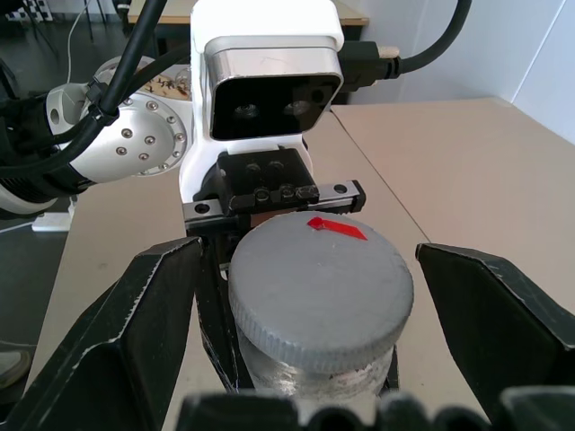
The surface at x=57, y=106 sits eighteen centimetres from the camera.
The surface at x=194, y=214 sits thirteen centimetres from the camera.
The surface at x=281, y=173 sits fourteen centimetres from the camera.
The surface at x=128, y=312 sits six centimetres from the camera.
